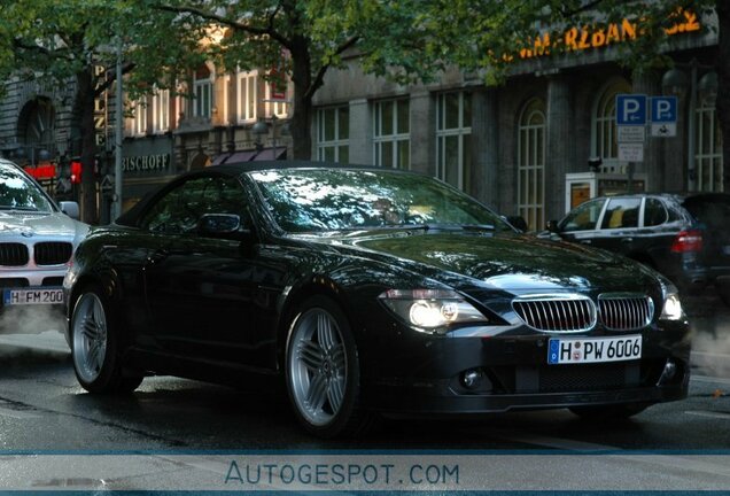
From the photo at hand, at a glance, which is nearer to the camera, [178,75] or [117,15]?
[117,15]

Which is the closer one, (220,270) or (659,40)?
(220,270)

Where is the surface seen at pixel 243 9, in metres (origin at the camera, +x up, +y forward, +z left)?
(4.74, 29.78, 2.41)

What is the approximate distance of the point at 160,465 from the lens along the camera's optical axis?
6.58 meters

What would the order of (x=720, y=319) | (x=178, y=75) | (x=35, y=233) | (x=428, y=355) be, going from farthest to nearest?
(x=178, y=75), (x=720, y=319), (x=35, y=233), (x=428, y=355)

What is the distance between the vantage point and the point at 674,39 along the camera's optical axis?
29297 mm

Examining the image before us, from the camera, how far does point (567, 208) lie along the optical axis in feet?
94.6

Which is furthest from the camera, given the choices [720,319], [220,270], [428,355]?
[720,319]

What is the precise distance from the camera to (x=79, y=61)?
118 feet

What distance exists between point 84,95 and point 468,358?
33695 millimetres

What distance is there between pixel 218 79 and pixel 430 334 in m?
42.5

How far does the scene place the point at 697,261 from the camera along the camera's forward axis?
1956cm

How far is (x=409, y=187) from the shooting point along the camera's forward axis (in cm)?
868

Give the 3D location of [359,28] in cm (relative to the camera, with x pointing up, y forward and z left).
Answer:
(404, 2753, 9)

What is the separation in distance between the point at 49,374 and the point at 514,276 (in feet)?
16.2

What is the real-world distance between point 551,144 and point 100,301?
25.2m

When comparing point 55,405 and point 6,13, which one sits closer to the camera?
point 55,405

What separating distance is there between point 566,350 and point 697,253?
13138 mm

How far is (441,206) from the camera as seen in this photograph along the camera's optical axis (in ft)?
28.1

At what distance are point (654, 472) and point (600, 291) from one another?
1098mm

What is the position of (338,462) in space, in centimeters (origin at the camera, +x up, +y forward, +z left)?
(-95, 661, 12)

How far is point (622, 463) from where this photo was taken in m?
6.54

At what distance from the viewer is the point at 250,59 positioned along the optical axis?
111 feet
